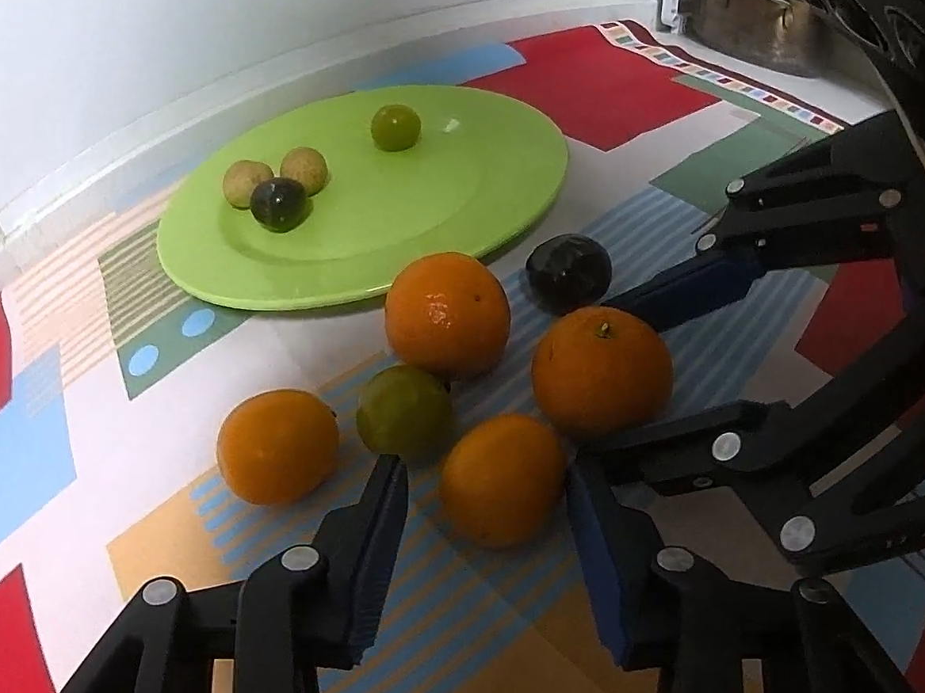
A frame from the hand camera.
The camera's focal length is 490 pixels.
Prompt: Before I do anything, I need to know how wide the orange at (600, 366) is.
Response: My estimate is 0.040 meters.

Prompt: What distance separates the dark fruit at (569, 269) from the camera?
Response: It's roughly 0.166 meters from the lens.

Prompt: the orange at (600, 366) or the green plate nearer to camera
Response: The orange is the nearer one.

